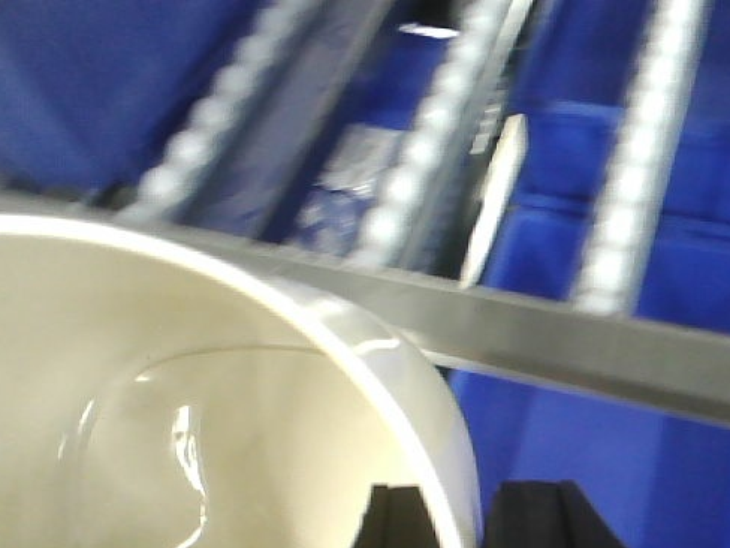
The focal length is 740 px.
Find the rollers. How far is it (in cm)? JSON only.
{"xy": [642, 148], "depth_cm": 53.1}
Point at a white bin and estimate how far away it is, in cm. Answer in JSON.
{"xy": [189, 448], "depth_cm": 17.2}
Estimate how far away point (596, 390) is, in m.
0.47
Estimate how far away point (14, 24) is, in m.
0.43
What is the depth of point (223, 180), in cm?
53.9
